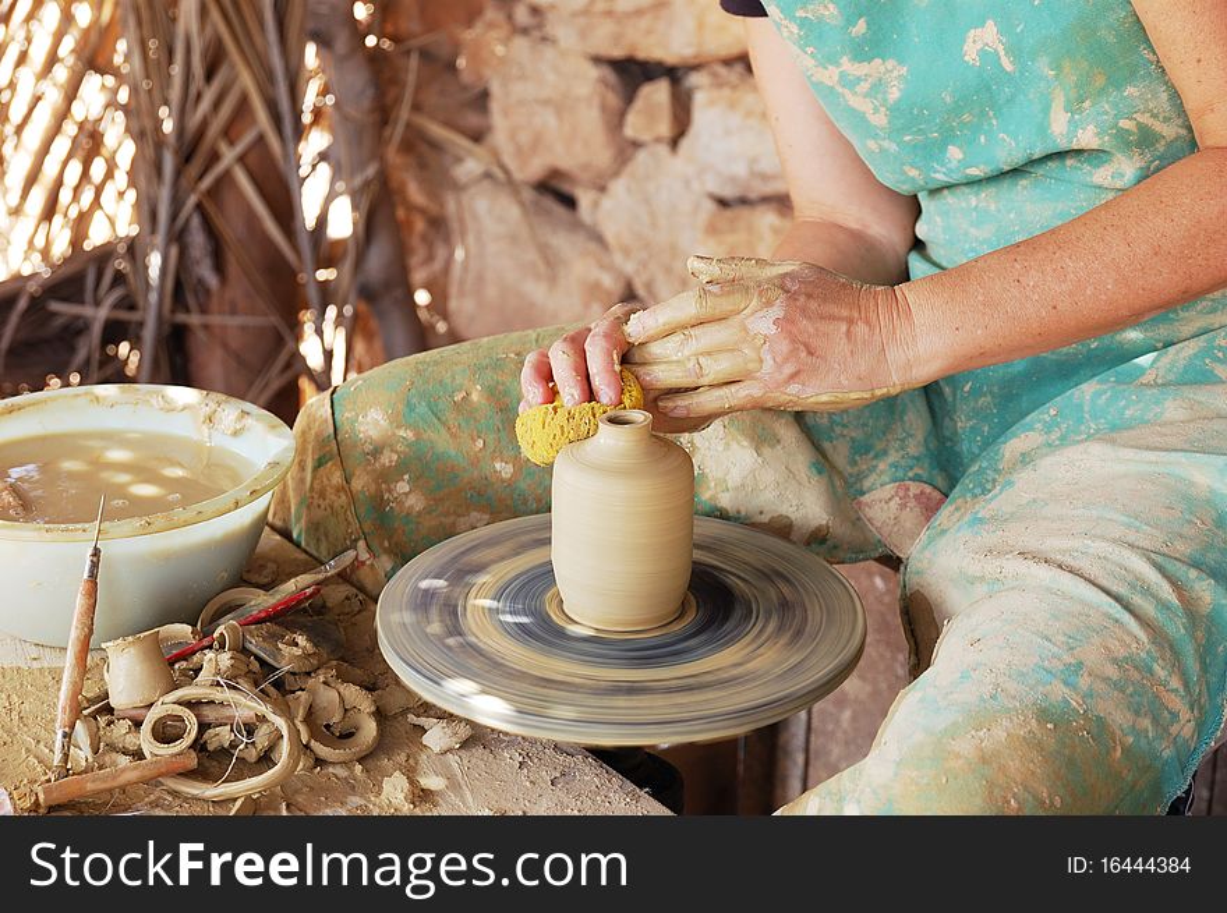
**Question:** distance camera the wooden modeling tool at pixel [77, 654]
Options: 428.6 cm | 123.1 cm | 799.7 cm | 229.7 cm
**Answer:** 123.1 cm

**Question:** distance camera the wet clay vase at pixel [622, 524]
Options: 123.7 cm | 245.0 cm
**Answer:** 123.7 cm

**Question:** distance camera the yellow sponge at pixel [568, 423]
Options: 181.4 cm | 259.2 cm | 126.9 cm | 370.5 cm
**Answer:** 126.9 cm

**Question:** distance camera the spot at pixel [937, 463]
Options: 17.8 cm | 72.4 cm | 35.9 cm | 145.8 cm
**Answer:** 145.8 cm

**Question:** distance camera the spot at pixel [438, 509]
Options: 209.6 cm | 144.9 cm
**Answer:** 144.9 cm

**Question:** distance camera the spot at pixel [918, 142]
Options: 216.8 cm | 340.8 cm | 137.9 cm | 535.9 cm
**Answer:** 137.9 cm

